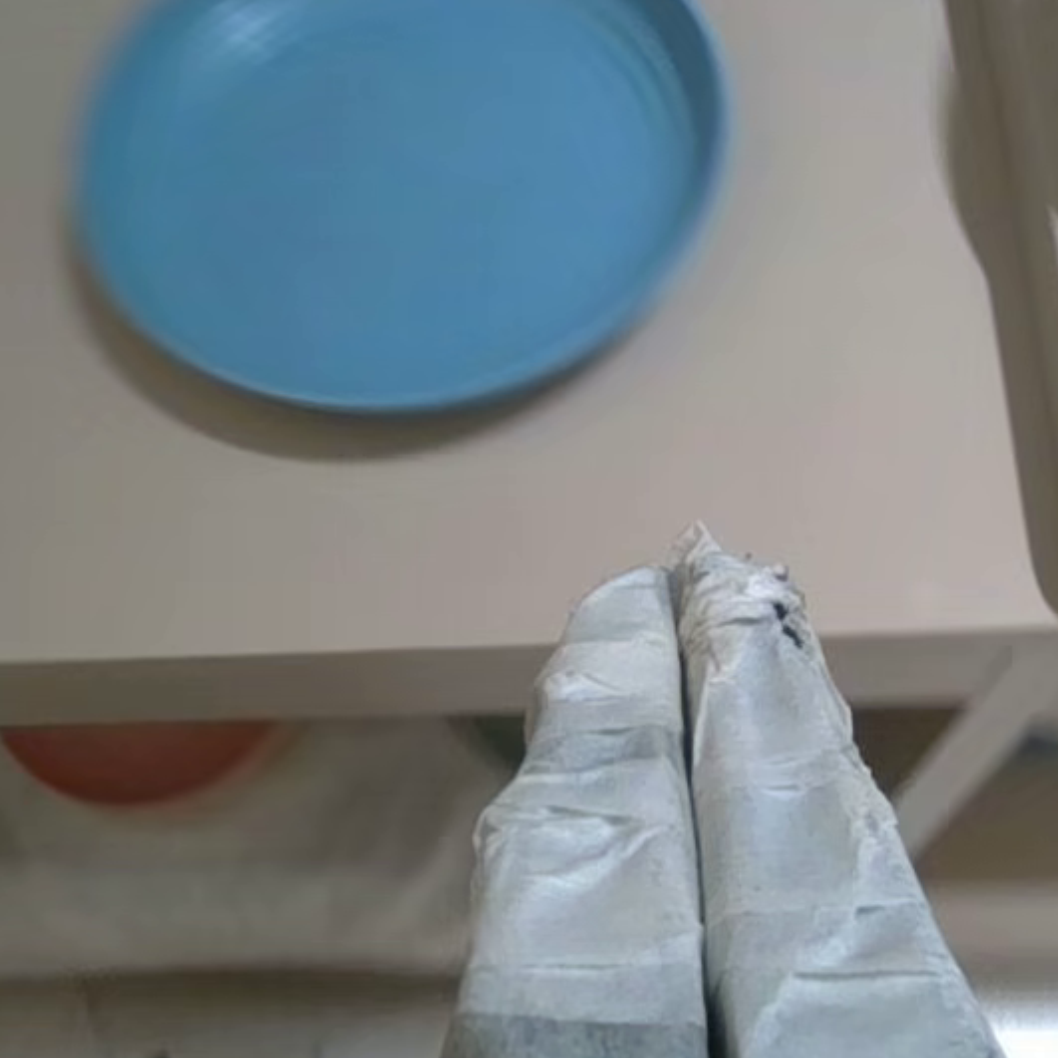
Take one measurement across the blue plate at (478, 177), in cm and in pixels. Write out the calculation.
True size ≈ 18.8 cm
Opposite edges: (80, 177), (716, 177)
Size in pixels = 716 - 80 = 636 px
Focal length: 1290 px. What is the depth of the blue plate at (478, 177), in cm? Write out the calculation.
Distance = focal length * true size / size in pixels = 1290 * 18.8 / 636 = 38.1 cm
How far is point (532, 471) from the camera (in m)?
0.364
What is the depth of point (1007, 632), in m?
0.345
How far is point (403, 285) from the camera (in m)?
0.385
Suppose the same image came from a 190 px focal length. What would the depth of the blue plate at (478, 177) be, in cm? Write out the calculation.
Distance = focal length * true size / size in pixels = 190 * 18.8 / 636 = 5.6 cm
